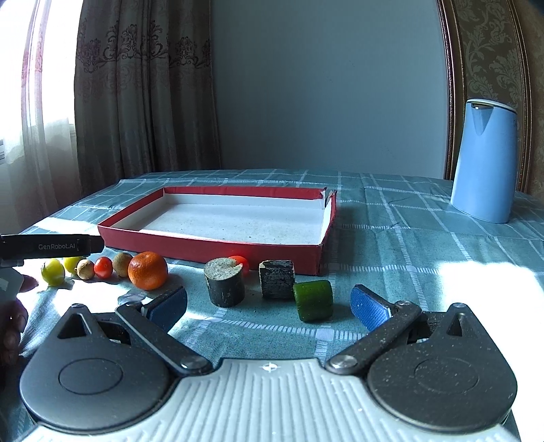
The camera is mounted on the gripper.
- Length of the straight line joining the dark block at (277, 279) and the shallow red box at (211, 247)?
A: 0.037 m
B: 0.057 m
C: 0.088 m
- C
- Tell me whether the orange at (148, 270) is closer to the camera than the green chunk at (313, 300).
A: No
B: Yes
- A
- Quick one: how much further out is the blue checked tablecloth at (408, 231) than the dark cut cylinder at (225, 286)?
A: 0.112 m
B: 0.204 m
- A
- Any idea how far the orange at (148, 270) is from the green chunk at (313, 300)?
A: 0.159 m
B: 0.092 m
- A
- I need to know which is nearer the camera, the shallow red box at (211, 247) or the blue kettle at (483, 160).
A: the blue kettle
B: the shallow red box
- B
